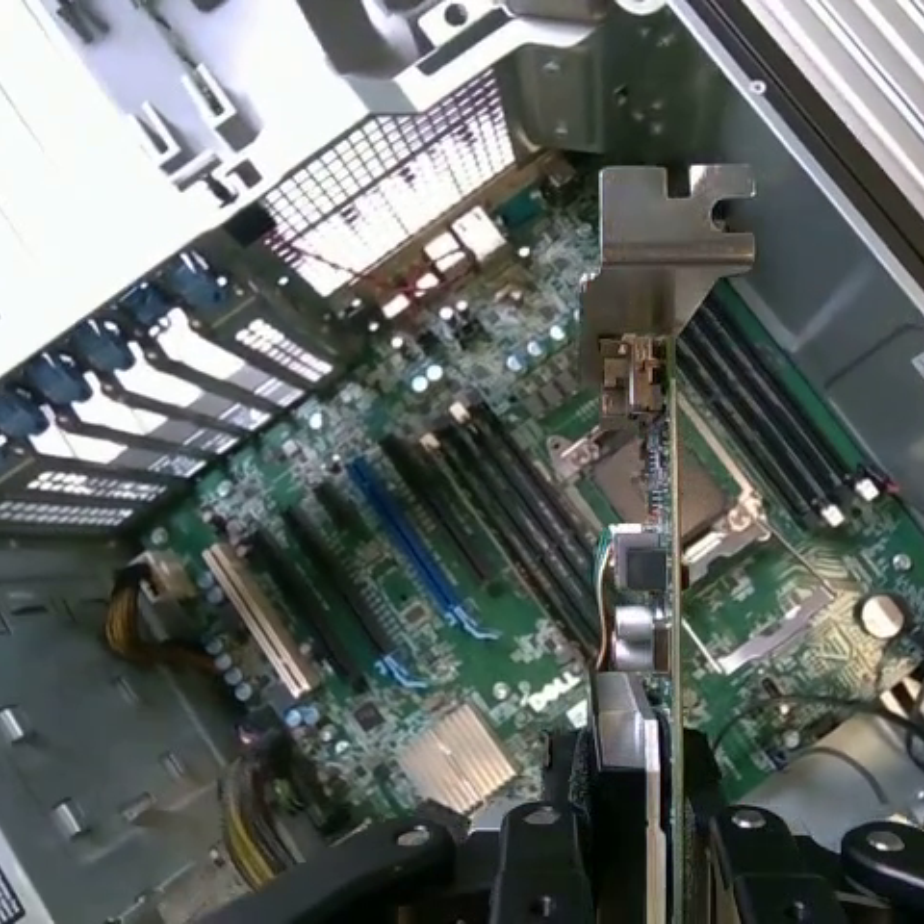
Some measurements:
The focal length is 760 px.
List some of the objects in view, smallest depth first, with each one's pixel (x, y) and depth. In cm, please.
1. yellow wire bundle: [253, 844]; 28.9 cm
2. yellow wire bundle: [124, 636]; 31.7 cm
3. silver heatsink: [459, 761]; 36.4 cm

